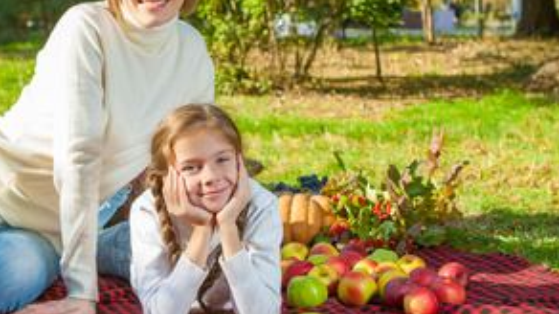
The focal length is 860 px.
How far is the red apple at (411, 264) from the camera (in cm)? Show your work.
Opposite edges: (400, 268), (422, 258)
Physical span ≈ 11.8 cm
Span in pixels = sqrt((422 - 400)^2 + (268 - 258)^2) = 24 px
Distance from the camera = focal length * physical span / span in pixels = 860 * 11.8 / 24 = 422.8 cm
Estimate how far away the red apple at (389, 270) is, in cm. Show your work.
Opposite edges: (374, 276), (405, 272)
Physical span ≈ 15.2 cm
Span in pixels = sqrt((405 - 374)^2 + (276 - 272)^2) = 31 px
Distance from the camera = focal length * physical span / span in pixels = 860 * 15.2 / 31 = 421.7 cm
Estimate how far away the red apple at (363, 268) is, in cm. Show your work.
Opposite edges: (353, 265), (376, 273)
Physical span ≈ 11.8 cm
Span in pixels = sqrt((376 - 353)^2 + (273 - 265)^2) = 24 px
Distance from the camera = focal length * physical span / span in pixels = 860 * 11.8 / 24 = 422.8 cm
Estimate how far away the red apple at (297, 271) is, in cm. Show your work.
Opposite edges: (282, 283), (313, 264)
Physical span ≈ 17.6 cm
Span in pixels = sqrt((313 - 282)^2 + (283 - 264)^2) = 36 px
Distance from the camera = focal length * physical span / span in pixels = 860 * 17.6 / 36 = 420.4 cm
